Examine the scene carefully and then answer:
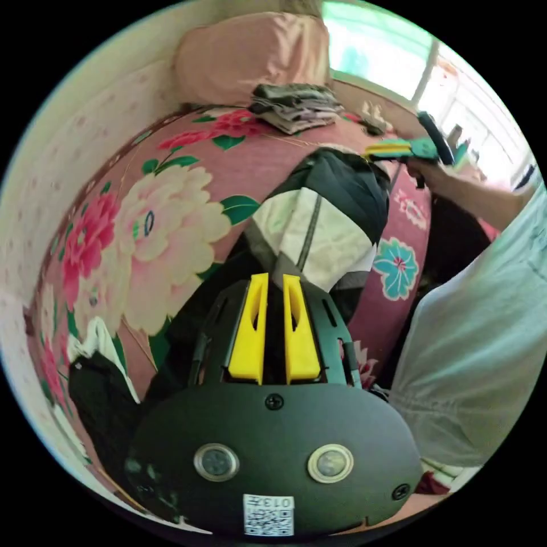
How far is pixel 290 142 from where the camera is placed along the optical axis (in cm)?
50.2

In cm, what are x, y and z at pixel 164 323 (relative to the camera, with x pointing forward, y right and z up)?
(29.5, -24.3, -9.8)

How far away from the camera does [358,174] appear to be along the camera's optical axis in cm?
34.1

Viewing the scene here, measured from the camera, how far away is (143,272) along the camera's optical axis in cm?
33.3

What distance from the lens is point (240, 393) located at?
0.158 feet

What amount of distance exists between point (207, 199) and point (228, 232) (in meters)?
0.143

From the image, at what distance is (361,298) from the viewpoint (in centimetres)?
31.5

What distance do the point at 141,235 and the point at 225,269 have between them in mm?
334

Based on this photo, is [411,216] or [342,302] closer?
[342,302]

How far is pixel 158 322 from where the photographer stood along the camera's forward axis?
29.5cm

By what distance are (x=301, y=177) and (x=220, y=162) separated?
1.047ft

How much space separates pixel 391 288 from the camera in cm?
32.7

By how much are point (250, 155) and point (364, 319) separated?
2.018 ft

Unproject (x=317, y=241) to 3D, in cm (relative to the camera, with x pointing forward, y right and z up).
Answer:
(28.3, 7.6, 6.8)

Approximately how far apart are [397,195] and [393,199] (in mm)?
45

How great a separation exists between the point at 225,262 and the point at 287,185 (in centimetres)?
23.0

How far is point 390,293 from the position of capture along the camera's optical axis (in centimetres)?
32.3

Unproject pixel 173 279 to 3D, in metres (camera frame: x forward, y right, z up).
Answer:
(0.327, -0.236, -0.002)

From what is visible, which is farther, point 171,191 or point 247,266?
point 171,191

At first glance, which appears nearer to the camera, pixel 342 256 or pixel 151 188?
pixel 342 256

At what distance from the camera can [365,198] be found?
31.5 cm
